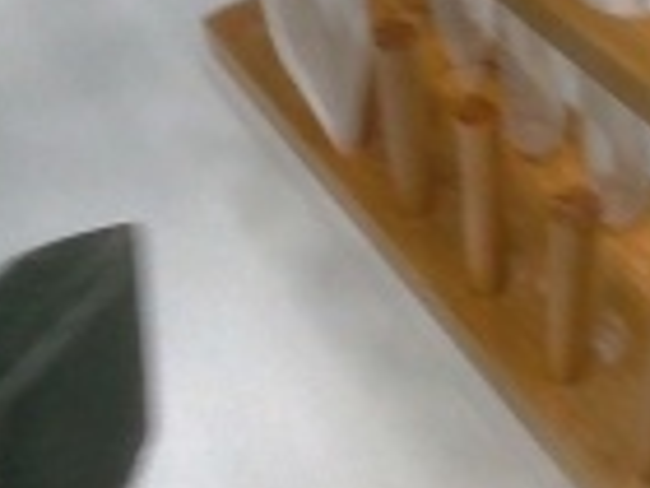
Question: Can you tell how far the surface at 410,2 is from the camera? Answer in cm.
Answer: Roughly 31.3 cm

Question: Based on this photo, what's the distance between the surface at 313,281 and the surface at 461,341? Answer in cm.
Answer: Roughly 4.7 cm

Question: What's the range from the camera to the surface at 313,281? Answer in cm.
Answer: Roughly 27.0 cm

Question: How far away from the viewer does the surface at 178,485 sit? Answer in cm.
Answer: Roughly 23.9 cm

Question: how about the surface at 438,234, is it farther than 10 cm from the camera
Write 1 for yes and 0 for no.
Answer: 1

Question: Check: the surface at 633,332 nearer than 40 cm to camera? Write 1 for yes and 0 for no.
Answer: 1

Question: depth from camera for the surface at 383,95
Answer in cm.
Answer: Roughly 23.0 cm

Question: Is the surface at 461,341 in excess of 20 cm from the lens? Write 1 for yes and 0 for no.
Answer: 1

